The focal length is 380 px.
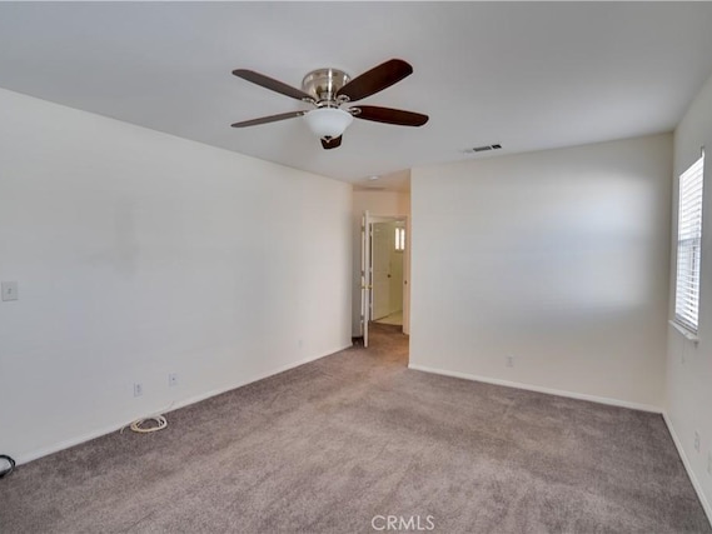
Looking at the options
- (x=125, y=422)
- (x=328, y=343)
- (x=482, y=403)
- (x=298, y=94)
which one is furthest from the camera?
(x=328, y=343)

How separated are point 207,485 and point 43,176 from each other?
7.87ft

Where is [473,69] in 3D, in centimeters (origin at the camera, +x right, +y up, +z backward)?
(68, 115, -222)

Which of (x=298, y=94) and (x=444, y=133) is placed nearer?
(x=298, y=94)

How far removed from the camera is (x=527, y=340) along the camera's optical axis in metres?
4.16

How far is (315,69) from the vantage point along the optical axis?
7.10ft

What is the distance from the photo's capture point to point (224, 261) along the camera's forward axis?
3884mm

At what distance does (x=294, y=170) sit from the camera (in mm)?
4736

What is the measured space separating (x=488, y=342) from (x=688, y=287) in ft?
6.33

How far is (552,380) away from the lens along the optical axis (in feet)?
13.2

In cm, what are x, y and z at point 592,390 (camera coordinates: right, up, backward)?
(234, -123, -383)

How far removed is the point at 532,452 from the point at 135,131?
13.2 ft

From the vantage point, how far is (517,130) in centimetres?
333

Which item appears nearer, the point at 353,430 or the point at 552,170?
the point at 353,430

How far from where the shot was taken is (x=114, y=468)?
247 cm

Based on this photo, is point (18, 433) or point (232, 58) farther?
point (18, 433)

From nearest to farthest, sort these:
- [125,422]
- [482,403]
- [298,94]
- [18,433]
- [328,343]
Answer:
[298,94] < [18,433] < [125,422] < [482,403] < [328,343]

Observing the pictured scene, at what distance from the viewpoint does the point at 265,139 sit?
3493 millimetres

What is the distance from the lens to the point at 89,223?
2838 mm

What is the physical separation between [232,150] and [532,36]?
2.94 meters

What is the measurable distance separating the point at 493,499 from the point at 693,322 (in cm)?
185

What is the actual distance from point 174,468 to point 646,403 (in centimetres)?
407

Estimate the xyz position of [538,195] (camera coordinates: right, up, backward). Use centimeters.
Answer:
(192, 75, -405)
